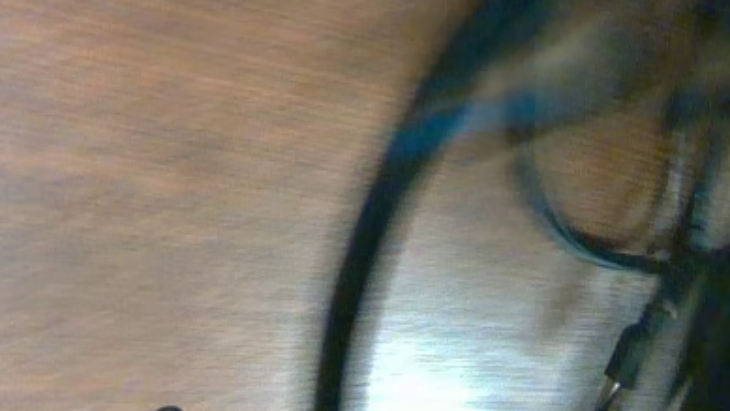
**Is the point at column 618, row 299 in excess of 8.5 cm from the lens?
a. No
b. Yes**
b

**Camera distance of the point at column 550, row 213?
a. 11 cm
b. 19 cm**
b

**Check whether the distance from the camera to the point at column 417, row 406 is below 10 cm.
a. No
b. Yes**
a

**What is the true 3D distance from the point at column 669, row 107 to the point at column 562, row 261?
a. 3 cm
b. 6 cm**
b

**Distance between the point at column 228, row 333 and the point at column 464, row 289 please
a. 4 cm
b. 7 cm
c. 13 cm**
b

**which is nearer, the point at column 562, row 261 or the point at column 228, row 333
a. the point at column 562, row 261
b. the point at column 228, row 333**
b

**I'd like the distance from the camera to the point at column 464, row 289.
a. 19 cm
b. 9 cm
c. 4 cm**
a

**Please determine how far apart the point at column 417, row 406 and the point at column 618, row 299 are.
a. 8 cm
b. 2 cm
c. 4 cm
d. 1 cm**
a

